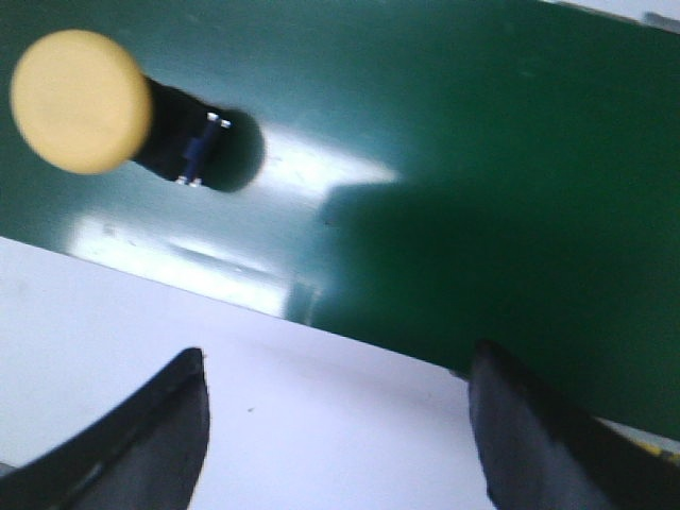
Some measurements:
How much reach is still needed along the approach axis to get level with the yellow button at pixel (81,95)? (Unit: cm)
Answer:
5.0 cm.
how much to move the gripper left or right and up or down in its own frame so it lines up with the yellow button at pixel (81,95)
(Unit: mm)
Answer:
Left 73 mm; up 58 mm.
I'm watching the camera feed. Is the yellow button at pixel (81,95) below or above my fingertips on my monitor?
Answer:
Above.
